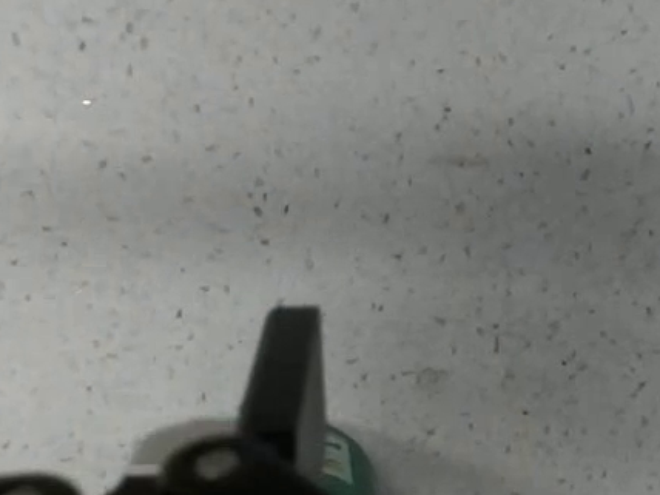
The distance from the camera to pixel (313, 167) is 33.3 centimeters.
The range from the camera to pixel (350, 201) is 33.7 centimeters.
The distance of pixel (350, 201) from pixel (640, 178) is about 8.9 centimeters.
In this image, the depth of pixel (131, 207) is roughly 33.4 centimeters.
